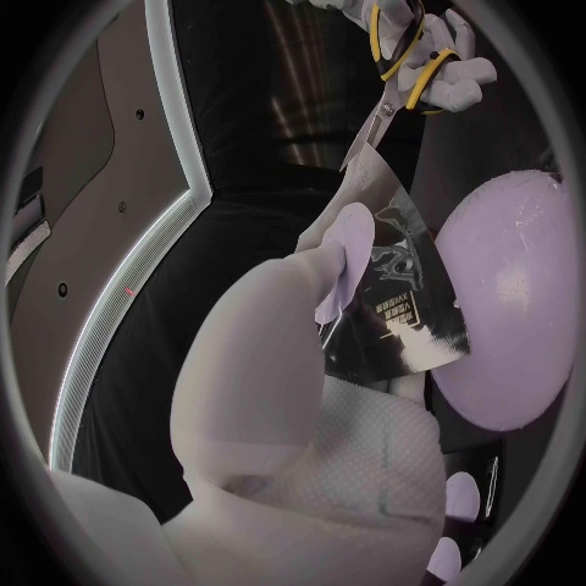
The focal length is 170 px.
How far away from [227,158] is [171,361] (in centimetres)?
130.7

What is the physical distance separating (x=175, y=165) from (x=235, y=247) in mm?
865

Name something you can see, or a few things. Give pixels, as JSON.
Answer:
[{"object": "scissors", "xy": [390, 103]}, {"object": "balloon", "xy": [513, 318]}, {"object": "packet", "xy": [397, 299]}]

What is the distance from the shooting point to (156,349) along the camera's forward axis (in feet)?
2.365

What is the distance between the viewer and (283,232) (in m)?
1.032

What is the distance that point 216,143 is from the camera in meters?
1.094

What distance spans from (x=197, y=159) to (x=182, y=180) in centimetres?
21.1

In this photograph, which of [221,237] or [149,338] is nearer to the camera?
[149,338]

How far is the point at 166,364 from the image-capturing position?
0.675 m

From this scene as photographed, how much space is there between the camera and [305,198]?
1149 mm

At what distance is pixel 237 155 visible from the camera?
112.9 centimetres

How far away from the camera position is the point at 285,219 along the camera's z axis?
1102 millimetres

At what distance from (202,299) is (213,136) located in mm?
1120

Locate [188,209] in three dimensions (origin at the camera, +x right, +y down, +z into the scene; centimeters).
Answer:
(-98.8, -62.8, 127.8)

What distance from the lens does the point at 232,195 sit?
1.390m

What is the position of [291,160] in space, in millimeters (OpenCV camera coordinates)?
(-27, -770, 1049)

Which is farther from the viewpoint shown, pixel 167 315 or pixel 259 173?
pixel 259 173

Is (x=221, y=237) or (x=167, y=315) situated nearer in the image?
(x=167, y=315)
